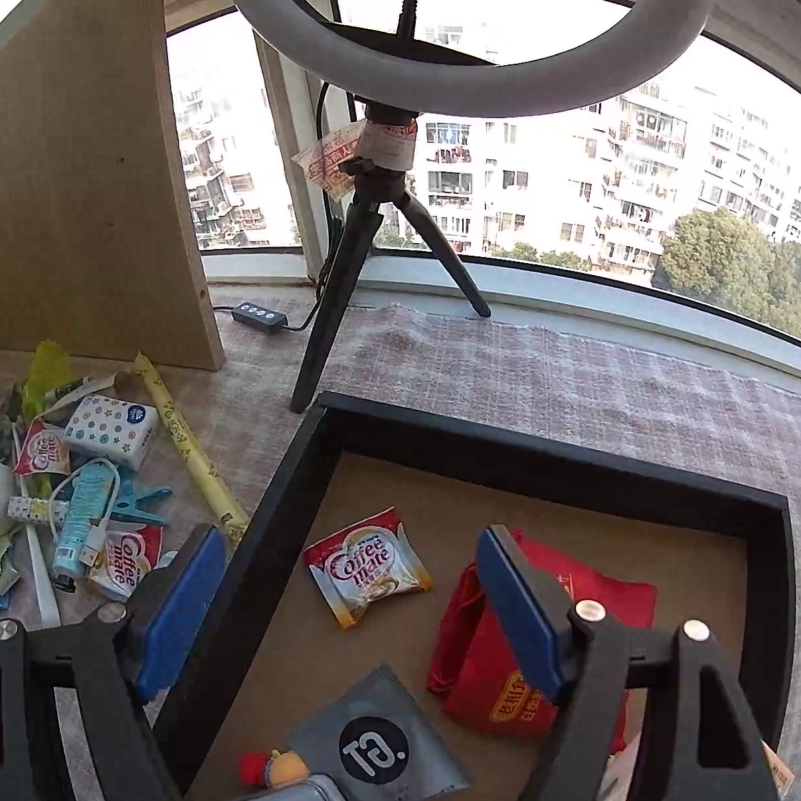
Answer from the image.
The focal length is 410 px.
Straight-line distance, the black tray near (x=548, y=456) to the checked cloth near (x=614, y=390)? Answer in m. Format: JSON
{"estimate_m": 0.137}
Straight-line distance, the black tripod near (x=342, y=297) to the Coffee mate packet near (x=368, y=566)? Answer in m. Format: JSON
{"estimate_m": 0.172}
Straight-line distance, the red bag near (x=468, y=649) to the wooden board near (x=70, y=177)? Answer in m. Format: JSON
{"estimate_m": 0.467}
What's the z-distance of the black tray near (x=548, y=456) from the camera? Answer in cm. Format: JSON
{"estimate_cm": 21.6}
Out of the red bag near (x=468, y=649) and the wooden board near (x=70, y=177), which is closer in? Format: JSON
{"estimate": "red bag"}
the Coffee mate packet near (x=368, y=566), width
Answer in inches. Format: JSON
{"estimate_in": 2.4}
